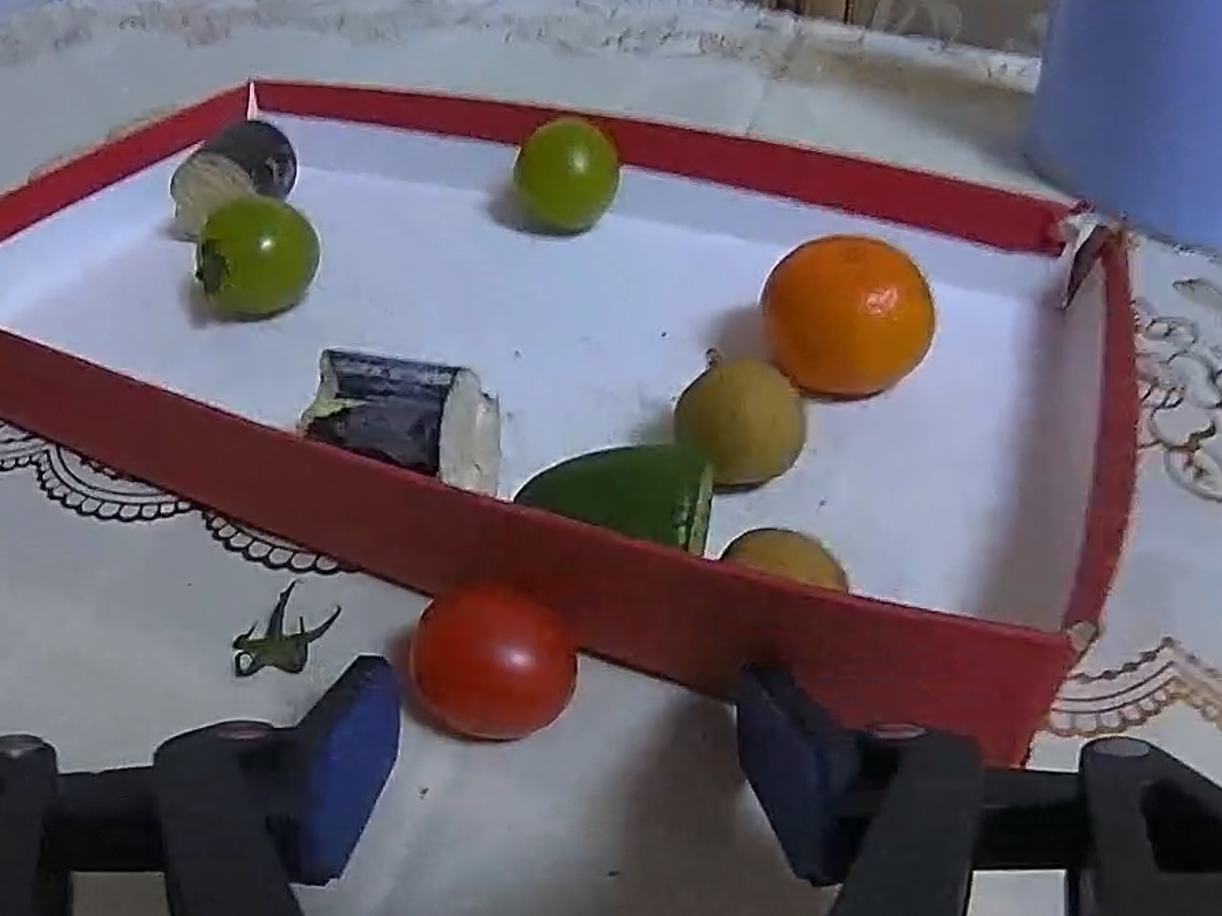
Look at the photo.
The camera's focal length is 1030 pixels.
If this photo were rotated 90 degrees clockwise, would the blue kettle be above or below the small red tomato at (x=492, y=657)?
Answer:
below
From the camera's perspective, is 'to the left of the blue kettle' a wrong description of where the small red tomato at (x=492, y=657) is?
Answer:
no
